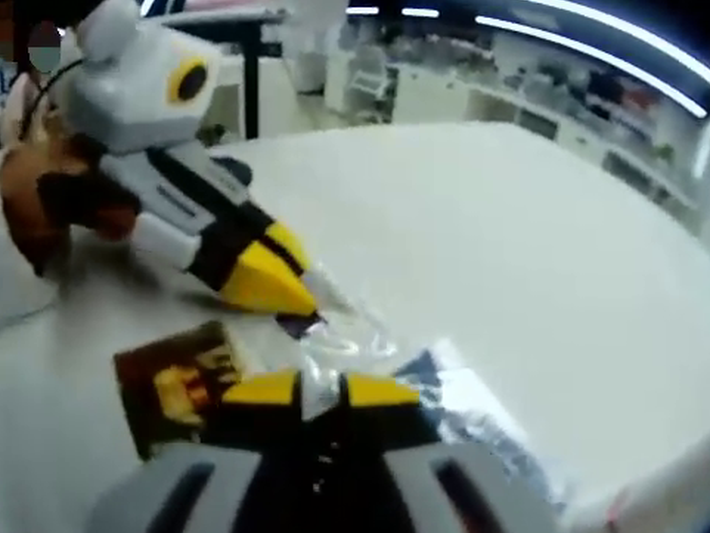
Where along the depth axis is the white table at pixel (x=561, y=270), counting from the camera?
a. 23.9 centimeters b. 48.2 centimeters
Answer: a.
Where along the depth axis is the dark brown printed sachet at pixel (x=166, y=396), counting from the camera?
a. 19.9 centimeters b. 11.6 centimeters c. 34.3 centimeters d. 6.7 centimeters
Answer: b.
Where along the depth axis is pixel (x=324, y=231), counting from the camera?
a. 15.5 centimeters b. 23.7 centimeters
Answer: b.
